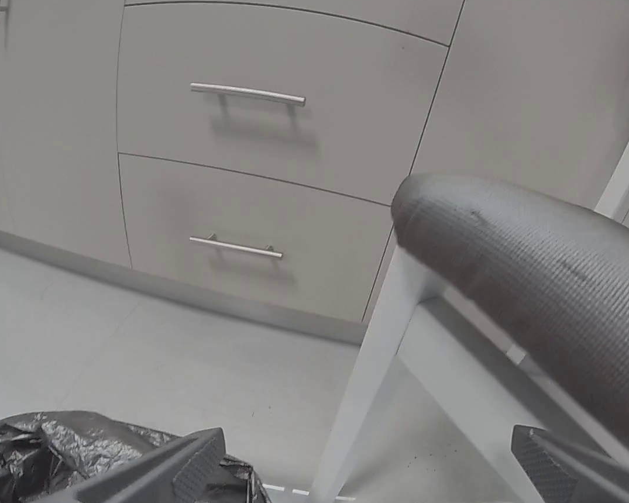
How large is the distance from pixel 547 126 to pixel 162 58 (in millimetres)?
532

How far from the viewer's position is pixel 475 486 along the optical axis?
36.5 centimetres

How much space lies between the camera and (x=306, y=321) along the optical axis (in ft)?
2.051

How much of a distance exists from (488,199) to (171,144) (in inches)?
17.98

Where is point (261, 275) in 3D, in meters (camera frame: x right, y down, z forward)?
(-0.091, 0.040, 0.515)

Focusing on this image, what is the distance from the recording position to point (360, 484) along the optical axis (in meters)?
0.371

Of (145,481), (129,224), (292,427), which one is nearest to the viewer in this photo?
(145,481)

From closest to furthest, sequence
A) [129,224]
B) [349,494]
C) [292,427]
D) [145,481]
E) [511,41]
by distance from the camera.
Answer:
[145,481] → [511,41] → [349,494] → [292,427] → [129,224]

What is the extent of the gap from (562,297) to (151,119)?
0.514 metres

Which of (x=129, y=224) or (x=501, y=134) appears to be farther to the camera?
(x=129, y=224)

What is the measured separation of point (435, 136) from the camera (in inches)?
14.28

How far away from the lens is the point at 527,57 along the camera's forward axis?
28.7cm

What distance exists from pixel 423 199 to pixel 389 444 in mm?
480

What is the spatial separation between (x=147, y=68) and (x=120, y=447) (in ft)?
1.496

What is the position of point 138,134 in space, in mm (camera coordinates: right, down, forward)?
(-273, -181, 428)

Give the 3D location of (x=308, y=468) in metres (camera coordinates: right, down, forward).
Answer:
(-0.019, 0.324, 0.390)

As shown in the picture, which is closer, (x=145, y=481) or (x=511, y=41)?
(x=145, y=481)

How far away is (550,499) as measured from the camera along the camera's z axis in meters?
0.051

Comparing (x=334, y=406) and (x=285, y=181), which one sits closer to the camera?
(x=285, y=181)

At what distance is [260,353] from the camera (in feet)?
1.893

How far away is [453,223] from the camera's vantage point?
0.095 m

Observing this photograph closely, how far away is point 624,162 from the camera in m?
0.257

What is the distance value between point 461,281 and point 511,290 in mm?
20
